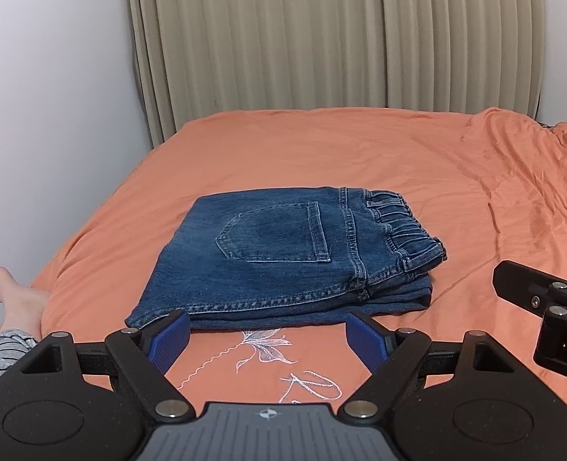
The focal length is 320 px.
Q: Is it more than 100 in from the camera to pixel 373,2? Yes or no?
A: No.
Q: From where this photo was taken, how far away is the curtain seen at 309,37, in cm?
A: About 152.6 cm.
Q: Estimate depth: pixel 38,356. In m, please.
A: About 0.069 m.
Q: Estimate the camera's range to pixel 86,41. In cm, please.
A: About 112.3 cm.
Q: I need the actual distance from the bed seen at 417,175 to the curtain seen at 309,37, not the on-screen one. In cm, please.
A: About 125.3 cm.
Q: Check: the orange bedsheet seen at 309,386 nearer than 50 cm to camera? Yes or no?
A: Yes.
